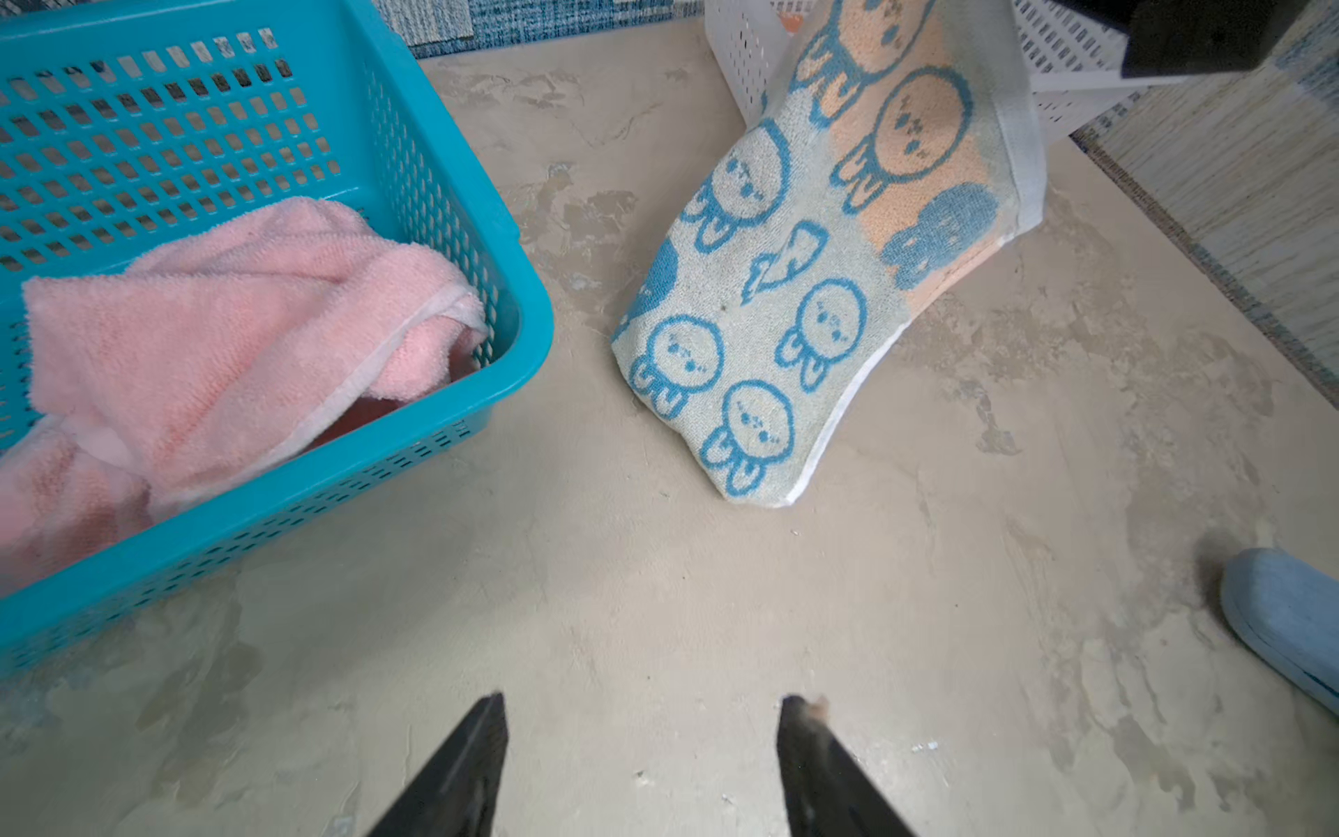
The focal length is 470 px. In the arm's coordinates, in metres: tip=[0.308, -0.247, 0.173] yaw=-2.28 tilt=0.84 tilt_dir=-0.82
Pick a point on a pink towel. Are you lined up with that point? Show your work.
Pink towel: at (202, 361)
Going straight down, the gripper lands at: (600, 629)
Offset right in the image ~ -0.172 m
Offset up in the image ~ 0.102 m
Image right, in the arm's axes = (cos(yaw), sin(yaw)) = (cos(-2.28), sin(-2.28)) = (-0.651, -0.759)
Image up, in the arm's axes = (-sin(yaw), cos(yaw)) = (0.759, -0.651)
Move = offset right * image right + offset up * image up = -0.172 * (-0.651, -0.759) + 0.102 * (0.759, -0.651) = (0.189, 0.064) m
Goal = tip + move = (0.308, -0.247) + (0.189, 0.064) = (0.497, -0.183) m
Distance to move = sqrt(0.189**2 + 0.064**2) = 0.200 m
Lined up (within 0.02 m)? 0.200 >= 0.02, so no
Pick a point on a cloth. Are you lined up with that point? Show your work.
Cloth: at (881, 181)
Going straight down, the gripper lands at: (600, 629)
Offset right in the image ~ 0.118 m
Offset up in the image ~ 0.179 m
Image right, in the arm's axes = (cos(yaw), sin(yaw)) = (cos(-2.28), sin(-2.28)) = (-0.651, -0.759)
Image up, in the arm's axes = (-sin(yaw), cos(yaw)) = (0.759, -0.651)
Move = offset right * image right + offset up * image up = 0.118 * (-0.651, -0.759) + 0.179 * (0.759, -0.651) = (0.059, -0.206) m
Goal = tip + move = (0.308, -0.247) + (0.059, -0.206) = (0.367, -0.453) m
Distance to move = sqrt(0.059**2 + (-0.206)**2) = 0.214 m
Lined up (within 0.02 m)? 0.214 >= 0.02, so no
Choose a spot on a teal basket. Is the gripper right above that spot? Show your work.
Teal basket: at (183, 114)
Going straight down, the gripper lands at: (600, 629)
Offset right in the image ~ -0.235 m
Offset up in the image ~ 0.246 m
Image right, in the arm's axes = (cos(yaw), sin(yaw)) = (cos(-2.28), sin(-2.28)) = (-0.651, -0.759)
Image up, in the arm's axes = (-sin(yaw), cos(yaw)) = (0.759, -0.651)
Move = offset right * image right + offset up * image up = -0.235 * (-0.651, -0.759) + 0.246 * (0.759, -0.651) = (0.340, 0.018) m
Goal = tip + move = (0.308, -0.247) + (0.340, 0.018) = (0.648, -0.229) m
Distance to move = sqrt(0.340**2 + 0.018**2) = 0.340 m
Lined up (within 0.02 m)? 0.340 >= 0.02, so no
